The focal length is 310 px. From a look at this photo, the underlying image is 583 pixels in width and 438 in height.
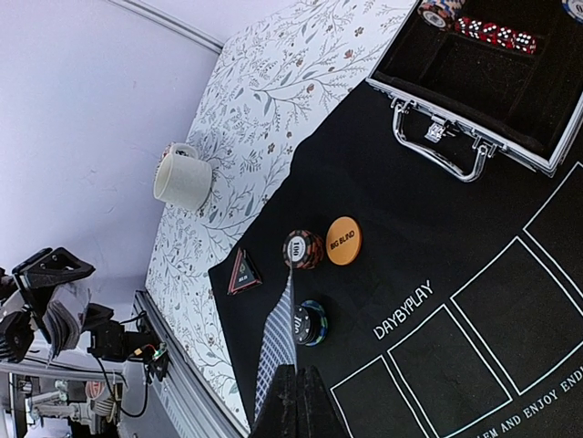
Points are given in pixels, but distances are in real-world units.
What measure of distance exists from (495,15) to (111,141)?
80.8 cm

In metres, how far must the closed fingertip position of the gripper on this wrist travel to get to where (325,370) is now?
0.220

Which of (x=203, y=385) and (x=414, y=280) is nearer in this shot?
(x=414, y=280)

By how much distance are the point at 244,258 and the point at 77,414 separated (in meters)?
1.393

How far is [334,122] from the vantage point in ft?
1.133

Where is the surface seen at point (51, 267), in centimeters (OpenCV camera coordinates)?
(-26.2, 5.5, 26.3)

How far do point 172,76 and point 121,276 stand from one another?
0.570 metres

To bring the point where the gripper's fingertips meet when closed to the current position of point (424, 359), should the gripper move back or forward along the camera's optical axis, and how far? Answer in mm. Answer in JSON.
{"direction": "forward", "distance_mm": 125}

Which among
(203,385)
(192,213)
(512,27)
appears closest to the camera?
(512,27)

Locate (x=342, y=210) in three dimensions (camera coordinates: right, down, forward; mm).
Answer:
(51, -7, 319)

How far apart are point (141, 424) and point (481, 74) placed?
97.4cm

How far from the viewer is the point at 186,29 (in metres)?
0.705

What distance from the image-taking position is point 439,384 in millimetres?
202

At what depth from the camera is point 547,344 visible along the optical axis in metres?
0.152

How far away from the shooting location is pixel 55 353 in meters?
0.203

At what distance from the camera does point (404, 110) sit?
0.260m

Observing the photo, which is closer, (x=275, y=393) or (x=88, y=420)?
(x=275, y=393)

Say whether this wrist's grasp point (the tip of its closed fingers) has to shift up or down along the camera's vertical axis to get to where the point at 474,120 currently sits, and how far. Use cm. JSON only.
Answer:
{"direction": "up", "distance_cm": 12.6}

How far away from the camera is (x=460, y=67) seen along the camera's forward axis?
24.0 cm

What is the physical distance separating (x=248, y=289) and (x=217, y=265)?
0.092 metres

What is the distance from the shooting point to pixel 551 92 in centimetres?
16.9

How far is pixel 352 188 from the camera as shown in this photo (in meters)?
0.312

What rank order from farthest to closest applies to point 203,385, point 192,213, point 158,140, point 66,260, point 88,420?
point 88,420, point 158,140, point 192,213, point 203,385, point 66,260

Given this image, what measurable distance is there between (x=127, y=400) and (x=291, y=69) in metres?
0.966

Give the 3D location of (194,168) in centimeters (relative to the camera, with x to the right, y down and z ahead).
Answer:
(-18.1, -8.9, 54.7)

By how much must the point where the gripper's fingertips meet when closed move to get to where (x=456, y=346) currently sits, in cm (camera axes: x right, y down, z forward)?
(12.4, 4.6, 10.8)
